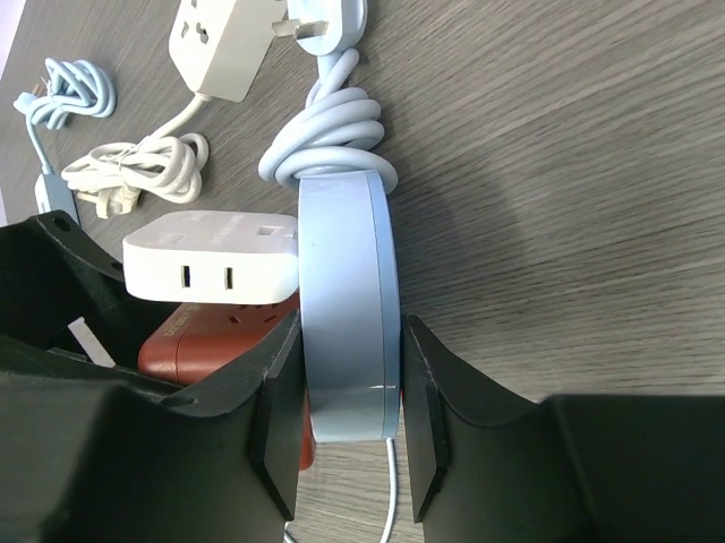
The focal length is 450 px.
Relative to the camera, the surface at (547, 216) sits at a depth of sixteen centimetres.
The surface at (402, 156) lies at a distance from the surface at (547, 216) of about seven centimetres.
The camera is separated from the surface at (40, 37) by fifty-three centimetres.
In camera coordinates, the surface at (576, 208) has a depth of sixteen centimetres.
